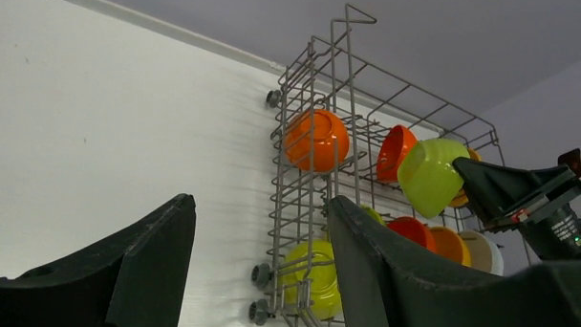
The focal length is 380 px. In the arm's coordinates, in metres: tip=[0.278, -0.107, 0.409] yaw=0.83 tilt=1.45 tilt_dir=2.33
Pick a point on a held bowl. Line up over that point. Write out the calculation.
Held bowl: pixel (431, 175)
Going straight down, the gripper lands at: (110, 322)
Gap right in the image ≈ 0.290 m
Gap up in the image ≈ 0.147 m
Image right, in the arm's axes = (cos(yaw), sin(yaw)) = (cos(0.83), sin(0.83)) = (0.675, 0.738)
Image up, in the arm's axes = (-sin(yaw), cos(yaw)) = (-0.738, 0.675)
Move = gap right × image right + gap up × image up = 0.290 × (0.675, 0.738) + 0.147 × (-0.738, 0.675) = (0.087, 0.313) m
Goal = tip + move = (0.278, -0.107) + (0.087, 0.313) = (0.365, 0.206) m
Distance to move = √(0.087² + 0.313²) = 0.325 m
Lined up before moving (within 0.02 m)? 0.325 ≥ 0.02, so no
